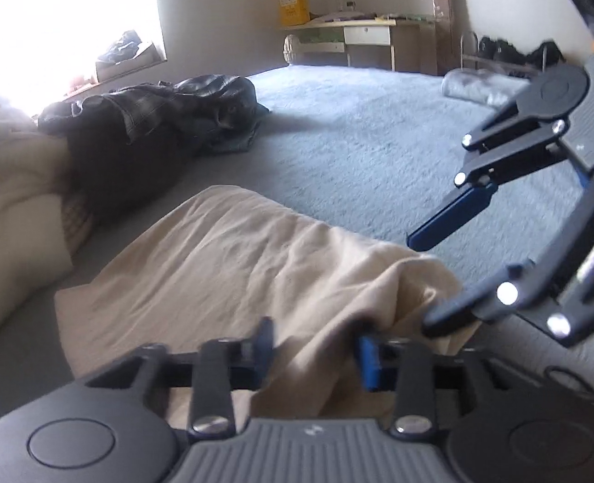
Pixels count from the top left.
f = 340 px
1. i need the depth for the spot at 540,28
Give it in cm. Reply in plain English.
The spot at 540,28 appears at a camera distance of 108.7 cm.
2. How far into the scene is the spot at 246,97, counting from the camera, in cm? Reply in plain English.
From the viewpoint of this photo, the spot at 246,97 is 54.3 cm away.
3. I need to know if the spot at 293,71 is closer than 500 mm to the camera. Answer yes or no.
no
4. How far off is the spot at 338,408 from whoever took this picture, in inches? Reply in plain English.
The range from the camera to the spot at 338,408 is 5.6 in.
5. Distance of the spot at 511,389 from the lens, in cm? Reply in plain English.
The distance from the camera to the spot at 511,389 is 6.4 cm.
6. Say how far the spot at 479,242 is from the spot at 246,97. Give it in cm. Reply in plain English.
The estimated distance from the spot at 246,97 to the spot at 479,242 is 43.8 cm.
